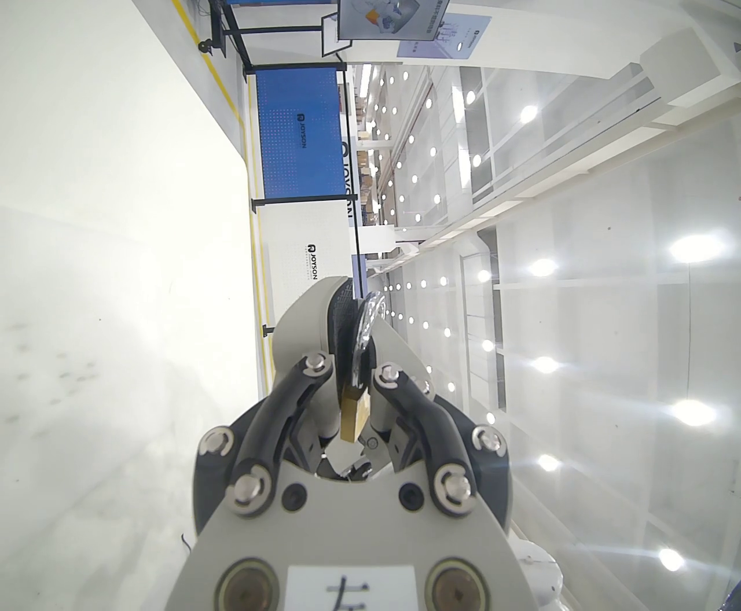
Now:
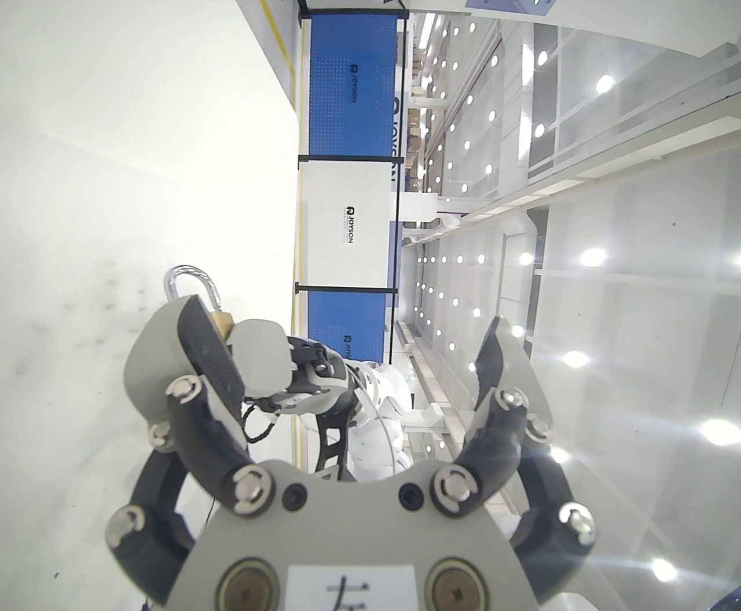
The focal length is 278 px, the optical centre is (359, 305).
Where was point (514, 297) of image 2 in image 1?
[479, 313]
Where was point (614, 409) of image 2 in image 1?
[590, 407]
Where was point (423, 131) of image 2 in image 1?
[373, 170]
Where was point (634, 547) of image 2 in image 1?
[638, 540]
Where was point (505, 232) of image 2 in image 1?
[461, 254]
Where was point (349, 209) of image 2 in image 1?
[310, 247]
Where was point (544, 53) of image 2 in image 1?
[471, 93]
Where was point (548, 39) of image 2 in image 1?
[473, 80]
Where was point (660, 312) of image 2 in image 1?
[613, 309]
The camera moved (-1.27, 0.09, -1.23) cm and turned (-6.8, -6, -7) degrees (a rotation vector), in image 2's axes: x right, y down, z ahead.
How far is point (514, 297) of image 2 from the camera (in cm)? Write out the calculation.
Match in image 1: (479, 313)
Lens distortion: small
Corrected for the turn = (479, 313) rotated by (6.8, 6, 7) degrees = (515, 297)
Shift in x = 515 - 514 = 1 px, too small to triangulate
Estimated depth ≈ 825.5 cm
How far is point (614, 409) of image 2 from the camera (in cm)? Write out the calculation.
Match in image 1: (590, 407)
Lens distortion: too large to triangulate
Estimated depth ≈ 554.1 cm
